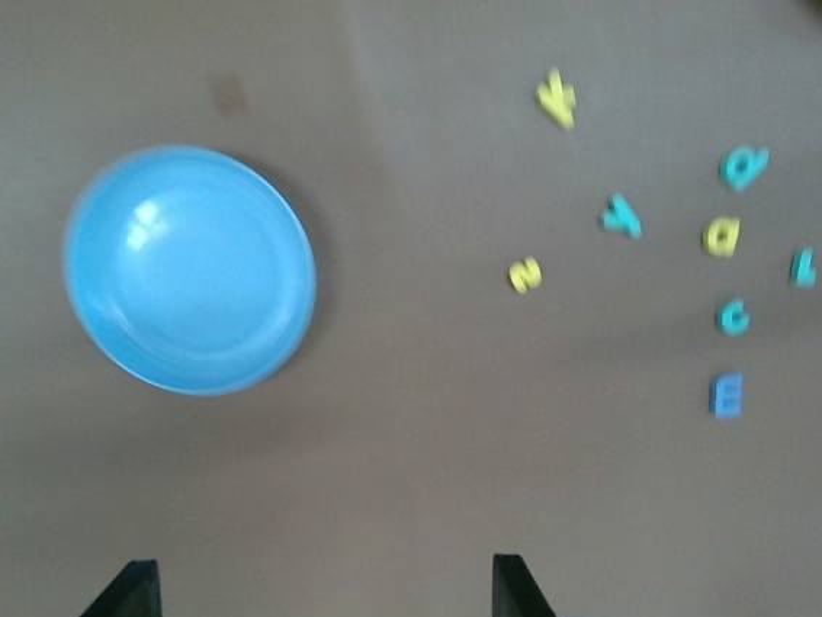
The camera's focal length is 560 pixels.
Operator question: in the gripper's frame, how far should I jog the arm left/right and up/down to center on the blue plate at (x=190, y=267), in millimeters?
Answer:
The alignment correction needed for the blue plate at (x=190, y=267) in the gripper frame is 135 mm left and 108 mm up.
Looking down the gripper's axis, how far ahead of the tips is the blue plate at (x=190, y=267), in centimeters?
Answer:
The fingertips would draw level with the blue plate at (x=190, y=267) after a forward move of 31.5 cm.
